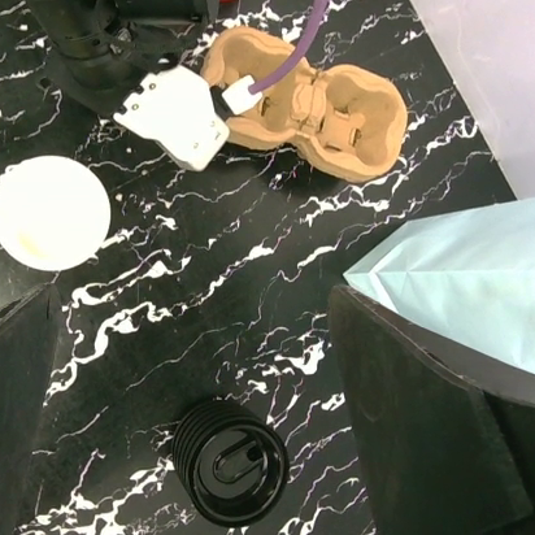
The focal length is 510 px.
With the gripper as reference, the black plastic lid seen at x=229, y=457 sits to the right.
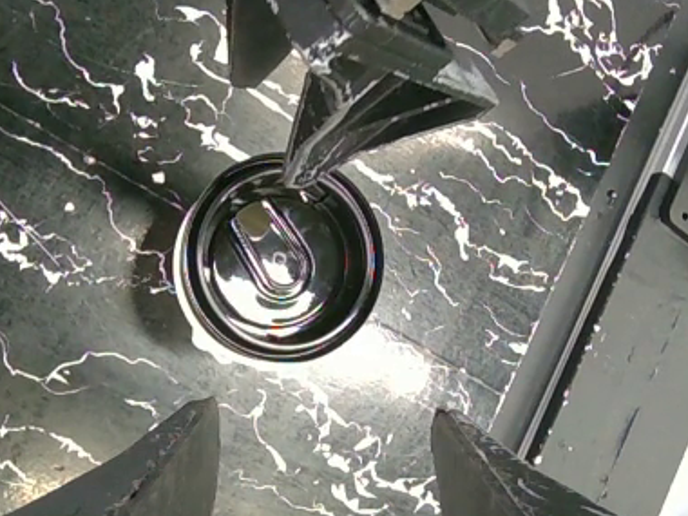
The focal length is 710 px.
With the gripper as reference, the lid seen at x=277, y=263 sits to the left.
